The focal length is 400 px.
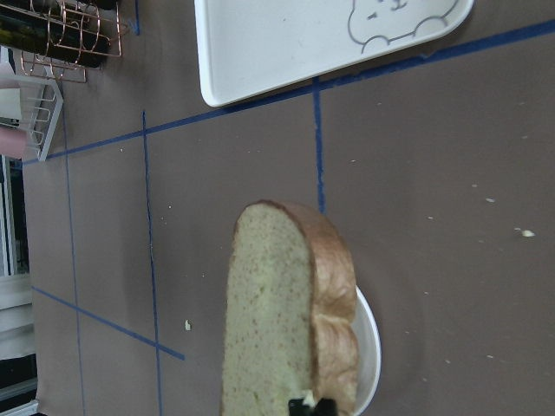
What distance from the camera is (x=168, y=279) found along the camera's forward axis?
719 millimetres

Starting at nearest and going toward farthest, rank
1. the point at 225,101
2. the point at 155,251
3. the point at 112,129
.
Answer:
the point at 225,101 < the point at 155,251 < the point at 112,129

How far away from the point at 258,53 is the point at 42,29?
48.2cm

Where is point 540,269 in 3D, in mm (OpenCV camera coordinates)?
(211, 50, 321)

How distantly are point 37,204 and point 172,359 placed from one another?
0.780 meters

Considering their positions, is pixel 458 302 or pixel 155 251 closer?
pixel 458 302

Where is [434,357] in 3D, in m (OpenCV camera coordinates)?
(0.150, 0.146, 0.387)

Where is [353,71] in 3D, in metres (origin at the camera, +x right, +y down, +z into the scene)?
(0.080, -0.145, 0.428)

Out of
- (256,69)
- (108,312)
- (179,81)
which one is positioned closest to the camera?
(256,69)

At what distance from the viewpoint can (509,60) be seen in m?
0.326

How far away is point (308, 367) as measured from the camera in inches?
6.65

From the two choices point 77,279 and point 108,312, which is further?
point 77,279

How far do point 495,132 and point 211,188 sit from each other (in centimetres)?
40.0

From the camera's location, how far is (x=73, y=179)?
3.308 ft

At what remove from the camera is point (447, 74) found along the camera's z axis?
36.1cm

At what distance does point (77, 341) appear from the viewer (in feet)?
3.447

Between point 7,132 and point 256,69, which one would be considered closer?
point 256,69

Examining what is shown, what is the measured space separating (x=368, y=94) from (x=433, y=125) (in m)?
0.078

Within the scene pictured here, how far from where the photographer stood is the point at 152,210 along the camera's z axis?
2.438ft

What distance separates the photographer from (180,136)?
66.4 cm

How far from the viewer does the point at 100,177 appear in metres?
0.892

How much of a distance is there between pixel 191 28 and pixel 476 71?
1.458 feet

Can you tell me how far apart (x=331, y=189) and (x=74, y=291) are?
87.5 cm
